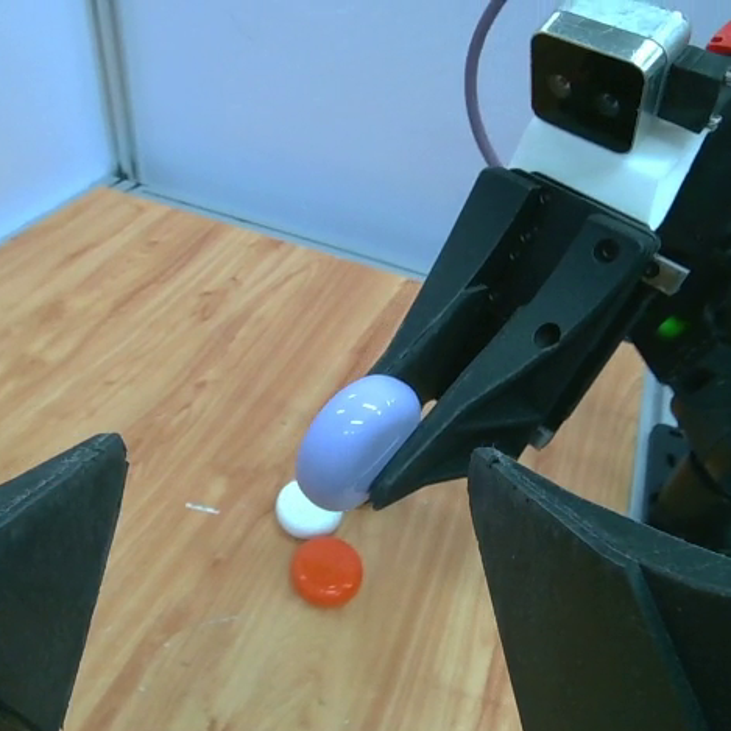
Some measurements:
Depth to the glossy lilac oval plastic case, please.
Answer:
18.9 cm
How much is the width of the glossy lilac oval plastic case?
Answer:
2.6 cm
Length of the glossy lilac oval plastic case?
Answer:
4.7 cm
